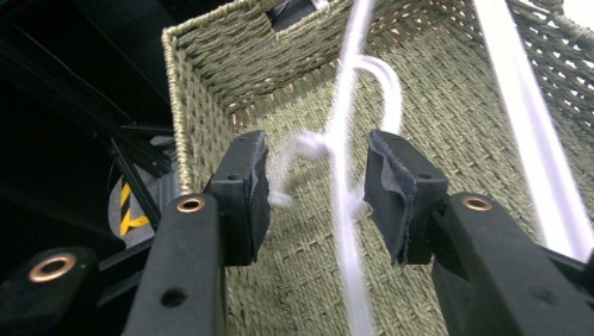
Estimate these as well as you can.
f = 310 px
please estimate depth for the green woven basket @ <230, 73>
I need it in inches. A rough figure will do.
13

